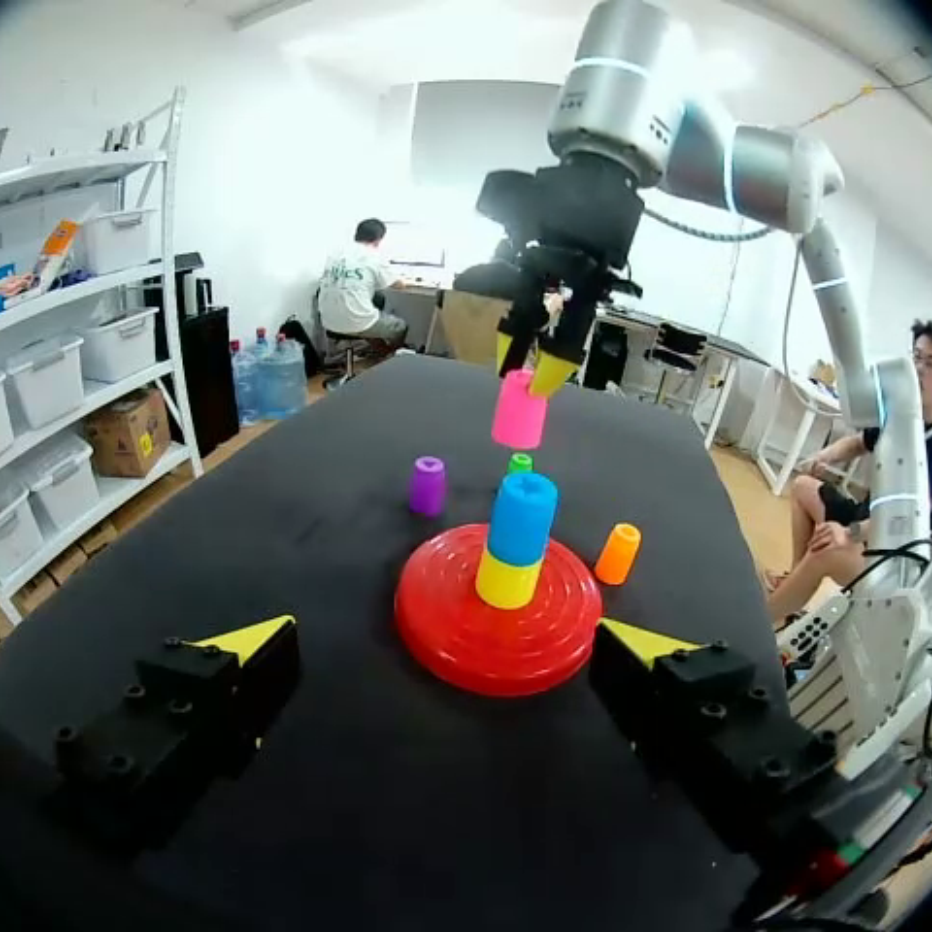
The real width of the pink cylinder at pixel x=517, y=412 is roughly 3.6cm.
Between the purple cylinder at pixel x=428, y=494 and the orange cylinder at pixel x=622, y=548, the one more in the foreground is the orange cylinder.
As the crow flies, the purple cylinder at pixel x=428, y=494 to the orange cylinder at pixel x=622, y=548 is 19.8cm.
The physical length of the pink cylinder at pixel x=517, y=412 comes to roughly 6.0cm.
